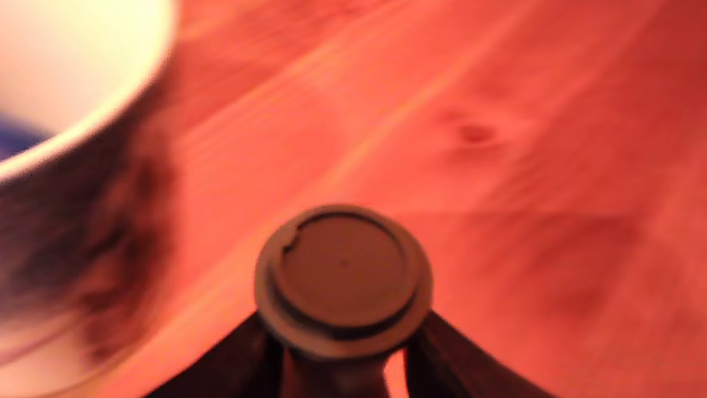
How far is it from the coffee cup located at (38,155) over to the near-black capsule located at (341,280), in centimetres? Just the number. 5.3
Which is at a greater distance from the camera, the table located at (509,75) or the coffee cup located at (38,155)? table
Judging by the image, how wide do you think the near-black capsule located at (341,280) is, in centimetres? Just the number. 3.3
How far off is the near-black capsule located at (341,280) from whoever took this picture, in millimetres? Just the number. 100
